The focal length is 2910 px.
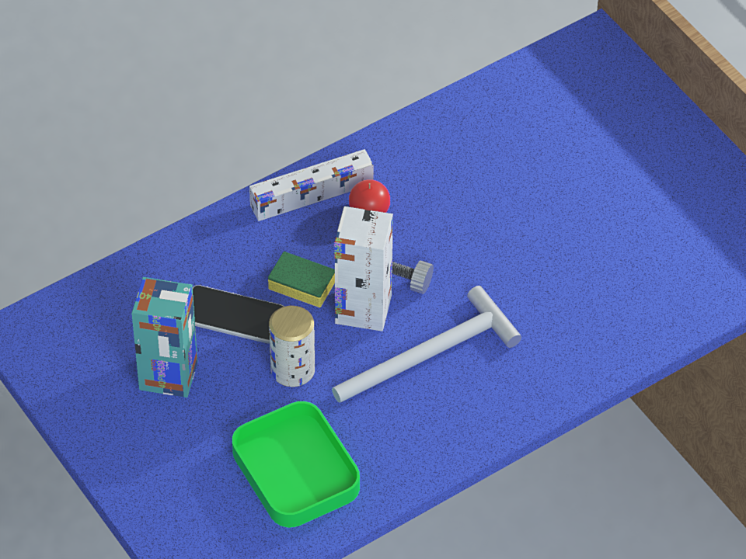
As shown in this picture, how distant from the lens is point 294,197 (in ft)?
14.906

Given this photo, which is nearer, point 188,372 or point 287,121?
point 188,372

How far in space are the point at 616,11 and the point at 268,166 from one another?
118.4 centimetres

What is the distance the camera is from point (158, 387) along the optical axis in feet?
14.224

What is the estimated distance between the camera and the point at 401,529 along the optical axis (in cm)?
525.9

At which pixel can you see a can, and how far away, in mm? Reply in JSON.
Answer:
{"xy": [292, 345], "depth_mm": 4270}

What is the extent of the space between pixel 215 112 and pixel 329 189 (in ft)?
4.432

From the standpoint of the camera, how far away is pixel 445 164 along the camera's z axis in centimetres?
462.6

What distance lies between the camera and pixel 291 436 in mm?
4296

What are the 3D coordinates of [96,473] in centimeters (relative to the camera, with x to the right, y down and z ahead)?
(-40.4, 28.4, 425.8)

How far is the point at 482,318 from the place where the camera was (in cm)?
440.4

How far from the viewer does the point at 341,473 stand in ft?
13.964

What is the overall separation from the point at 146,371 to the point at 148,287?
0.148 metres

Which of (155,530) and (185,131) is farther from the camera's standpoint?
(185,131)

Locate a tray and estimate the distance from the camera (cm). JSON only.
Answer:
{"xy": [295, 463], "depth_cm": 426.6}

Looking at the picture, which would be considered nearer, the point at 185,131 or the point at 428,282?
the point at 428,282

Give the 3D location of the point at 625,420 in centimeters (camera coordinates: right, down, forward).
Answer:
(47.0, 26.2, 541.1)

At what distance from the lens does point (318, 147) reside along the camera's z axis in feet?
19.096

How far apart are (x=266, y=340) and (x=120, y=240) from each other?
4.343 feet
